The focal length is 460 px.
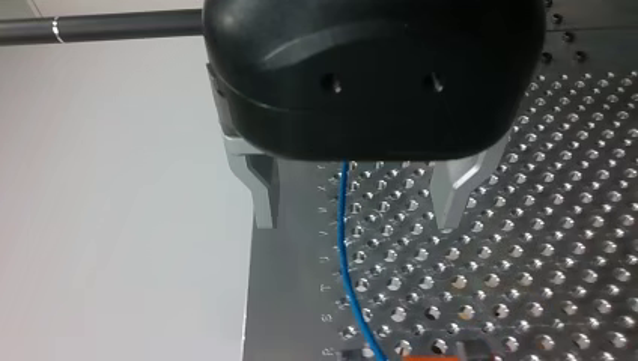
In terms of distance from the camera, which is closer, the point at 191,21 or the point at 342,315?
the point at 342,315

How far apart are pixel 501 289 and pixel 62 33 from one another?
548 millimetres

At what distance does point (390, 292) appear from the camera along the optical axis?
0.282 meters

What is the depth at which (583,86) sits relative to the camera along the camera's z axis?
1.288 ft

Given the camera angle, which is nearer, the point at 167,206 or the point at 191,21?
the point at 167,206

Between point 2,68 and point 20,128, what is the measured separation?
0.108 meters

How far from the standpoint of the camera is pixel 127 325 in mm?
304

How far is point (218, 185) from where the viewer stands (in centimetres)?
36.9

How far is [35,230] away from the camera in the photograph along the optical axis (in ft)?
1.181

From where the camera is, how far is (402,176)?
1.109 feet

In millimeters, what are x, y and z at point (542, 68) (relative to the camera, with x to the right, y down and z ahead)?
(193, -112, 407)

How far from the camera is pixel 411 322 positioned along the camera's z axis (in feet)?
0.887

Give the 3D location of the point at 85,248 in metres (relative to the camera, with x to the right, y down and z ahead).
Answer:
(-0.180, 0.041, 0.346)

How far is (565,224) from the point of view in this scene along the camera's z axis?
12.31 inches

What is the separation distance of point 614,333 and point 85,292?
13.37 inches

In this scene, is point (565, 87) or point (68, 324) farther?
point (565, 87)

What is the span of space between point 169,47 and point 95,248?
0.259 m

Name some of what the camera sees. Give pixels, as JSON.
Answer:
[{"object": "cable", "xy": [343, 248]}]
